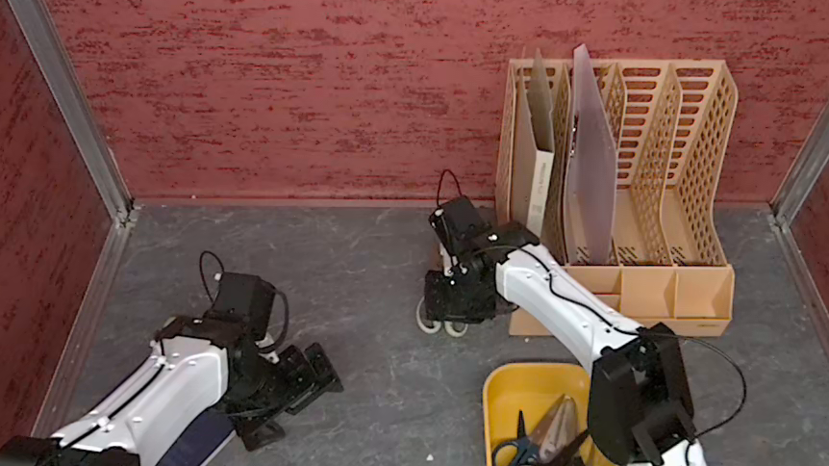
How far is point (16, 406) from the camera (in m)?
0.970
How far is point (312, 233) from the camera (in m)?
1.197
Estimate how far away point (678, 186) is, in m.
1.225
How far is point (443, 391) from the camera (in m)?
1.000
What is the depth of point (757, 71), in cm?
106.6
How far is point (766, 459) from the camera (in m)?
0.944
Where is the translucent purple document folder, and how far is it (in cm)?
(591, 226), 119.0 cm
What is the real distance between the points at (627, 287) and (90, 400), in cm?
79.1
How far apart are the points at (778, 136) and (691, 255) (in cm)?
24.6
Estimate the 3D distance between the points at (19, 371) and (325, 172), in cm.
56.5
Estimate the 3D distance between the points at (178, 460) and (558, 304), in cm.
54.8
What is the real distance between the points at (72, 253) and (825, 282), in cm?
124.1
